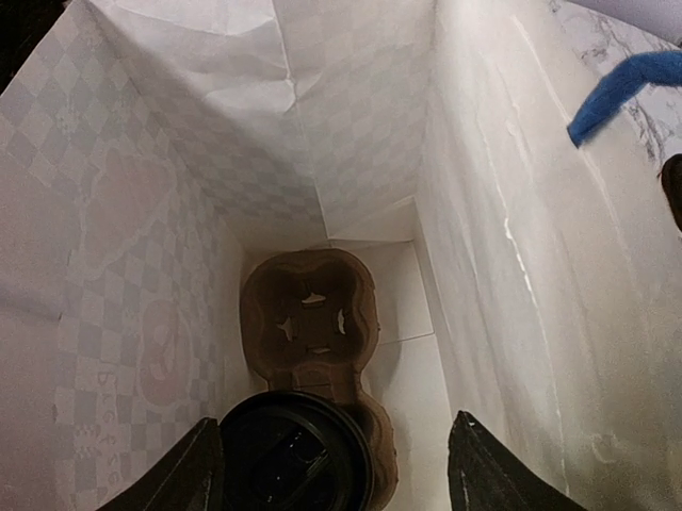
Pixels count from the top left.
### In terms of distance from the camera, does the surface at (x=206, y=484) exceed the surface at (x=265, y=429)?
No

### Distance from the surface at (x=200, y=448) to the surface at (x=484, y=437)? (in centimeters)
~7.0 cm

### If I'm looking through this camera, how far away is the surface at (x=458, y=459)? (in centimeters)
~8.5 cm

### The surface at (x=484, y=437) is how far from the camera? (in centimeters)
~7.7 cm

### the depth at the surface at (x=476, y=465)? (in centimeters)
~7.3 cm

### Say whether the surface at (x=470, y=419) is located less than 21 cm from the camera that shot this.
Yes

